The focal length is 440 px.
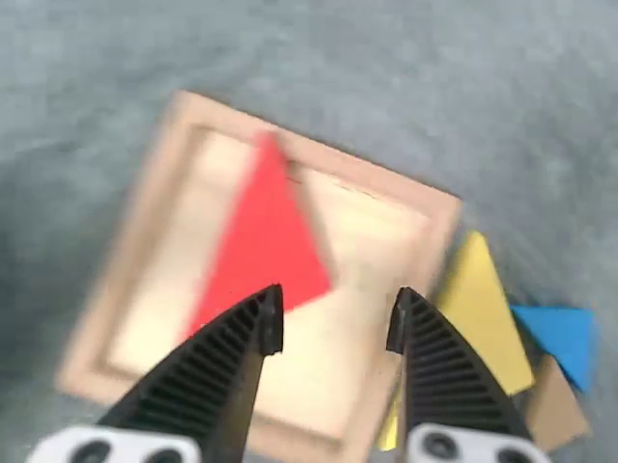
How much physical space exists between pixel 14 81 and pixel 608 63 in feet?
0.839

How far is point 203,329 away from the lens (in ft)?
0.335

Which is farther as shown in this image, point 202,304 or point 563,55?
point 563,55

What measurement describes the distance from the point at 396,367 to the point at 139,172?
5.14 inches

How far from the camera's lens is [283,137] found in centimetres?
17.8

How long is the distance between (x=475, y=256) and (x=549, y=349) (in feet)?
0.172

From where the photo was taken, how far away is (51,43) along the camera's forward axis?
7.06 inches

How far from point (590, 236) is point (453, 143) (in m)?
0.074

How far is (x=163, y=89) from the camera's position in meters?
0.182

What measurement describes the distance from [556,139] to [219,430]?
18.7cm

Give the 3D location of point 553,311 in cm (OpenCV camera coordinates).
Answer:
(10.5, 3.6, 18.6)

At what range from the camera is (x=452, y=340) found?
0.101 metres

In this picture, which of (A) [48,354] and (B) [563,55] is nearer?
(A) [48,354]

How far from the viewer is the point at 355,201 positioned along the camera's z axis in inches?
7.31

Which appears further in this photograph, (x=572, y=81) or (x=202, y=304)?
(x=572, y=81)

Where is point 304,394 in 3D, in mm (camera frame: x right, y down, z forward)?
(0, 69, 181)

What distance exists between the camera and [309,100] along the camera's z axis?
18.7 centimetres

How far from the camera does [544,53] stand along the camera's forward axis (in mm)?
195

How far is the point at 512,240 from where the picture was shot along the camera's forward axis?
0.629 feet

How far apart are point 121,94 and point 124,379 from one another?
0.114 meters

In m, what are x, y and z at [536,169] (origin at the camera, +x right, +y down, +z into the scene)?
(0.102, -0.025, 0.193)
